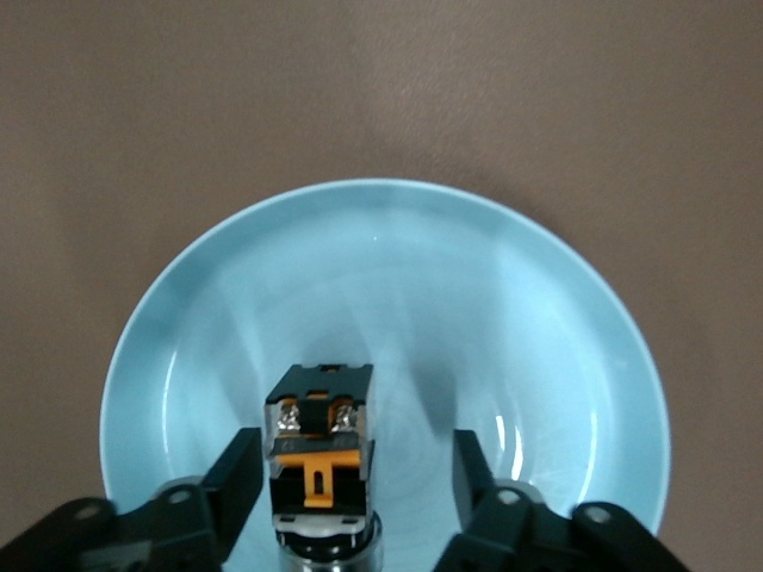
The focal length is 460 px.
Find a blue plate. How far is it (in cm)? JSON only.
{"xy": [491, 333], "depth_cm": 15.8}
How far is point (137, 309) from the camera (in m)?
0.15
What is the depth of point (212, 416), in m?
0.17
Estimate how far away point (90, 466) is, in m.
0.18
